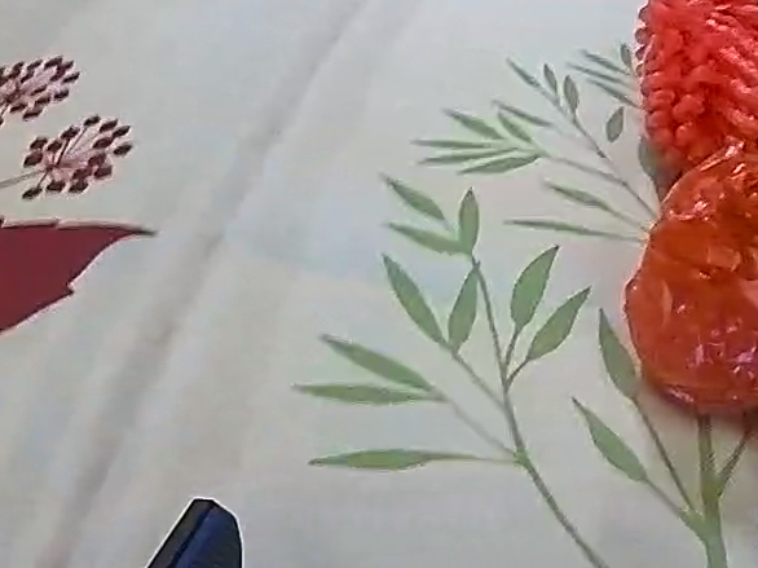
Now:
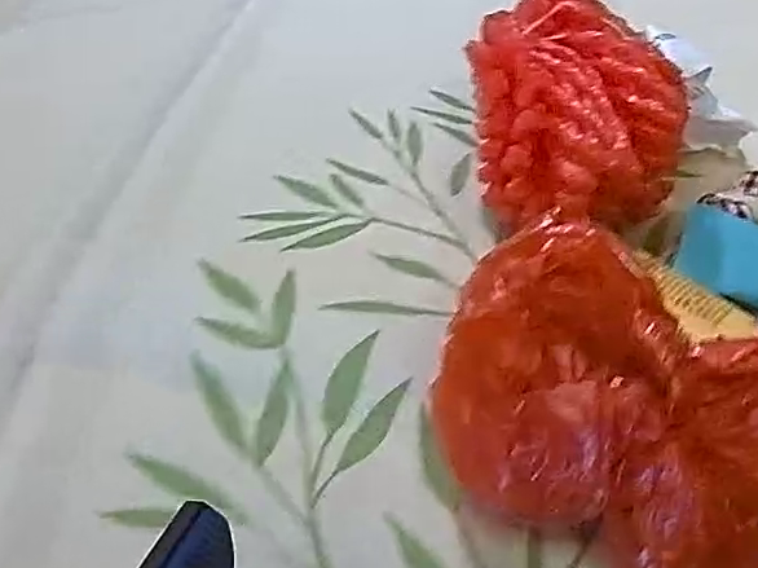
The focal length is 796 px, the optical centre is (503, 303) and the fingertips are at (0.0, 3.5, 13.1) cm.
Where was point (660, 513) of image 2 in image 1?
out of view
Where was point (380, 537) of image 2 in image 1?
[569, 418]
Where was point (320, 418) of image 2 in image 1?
[508, 315]
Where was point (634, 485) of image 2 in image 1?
out of view
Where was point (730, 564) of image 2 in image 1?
out of view
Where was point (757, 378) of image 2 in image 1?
out of view
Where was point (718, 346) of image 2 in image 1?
out of view
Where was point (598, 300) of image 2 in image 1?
out of view
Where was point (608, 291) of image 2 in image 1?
out of view
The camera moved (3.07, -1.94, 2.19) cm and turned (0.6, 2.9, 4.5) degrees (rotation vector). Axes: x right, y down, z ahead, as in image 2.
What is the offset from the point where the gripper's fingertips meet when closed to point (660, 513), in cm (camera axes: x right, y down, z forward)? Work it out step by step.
Match in image 1: out of view, so can't triangulate
Estimated depth: about 12.4 cm
Right of the camera = (x - centre x) * depth / focal length = (660 - 503) * 12.4 / 796 = 2.4 cm
Down from the camera = (y - centre y) * depth / focal length = (513 - 303) * 12.4 / 796 = 3.3 cm
Offset = (right, down, depth) - fingertips = (2.4, 3.3, 12.4) - (0.0, 3.5, 13.1) = (2.4, -0.2, -0.7) cm
Between the fingers? maybe
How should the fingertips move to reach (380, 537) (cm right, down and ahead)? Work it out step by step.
Match in image 1: (569, 418)
Lens distortion: small
With the camera's turn undone = (569, 418) rotated by (-0.6, -2.9, -4.5) degrees = (538, 422)
Shift in x = 538 - 380 = 158 px
Pixels from centre = 538 - 503 = 35 px
Depth = (focal length * move right - pixels from centre * move ahead) / shift = (796 * 3.07 - 35 * 2.19) / 158 = (2443.72 - 76.65) / 158 = 2367.07 / 158 = 15.0 cm
Right of the camera: about -2.4 cm
Down from the camera: about 4.6 cm
Offset = (right, down, depth) - fingertips = (-2.4, 4.6, 15.0) - (0.0, 3.5, 13.1) = (-2.4, 1.1, 1.9) cm
Between the fingers? no
